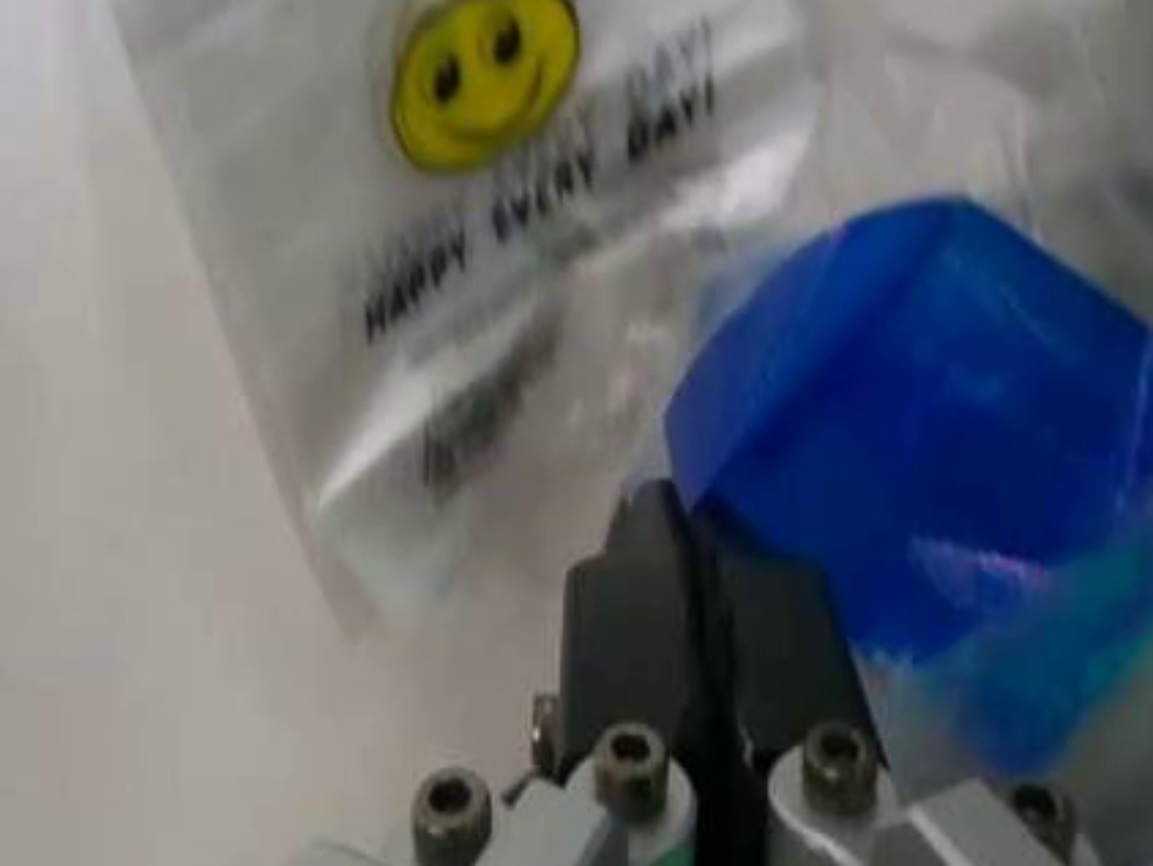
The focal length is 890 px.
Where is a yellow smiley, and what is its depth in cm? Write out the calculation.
Location: (487, 50)
Endpoints: (397, 53), (580, 53)
Span in the image = 580 - 397 = 183 px
Physical span ~ 9.3 cm
Depth = focal length * physical span / span in the image = 890 * 9.3 / 183 = 45.2 cm
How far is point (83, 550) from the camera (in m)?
0.454
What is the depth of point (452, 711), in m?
0.559
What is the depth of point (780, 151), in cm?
48.6
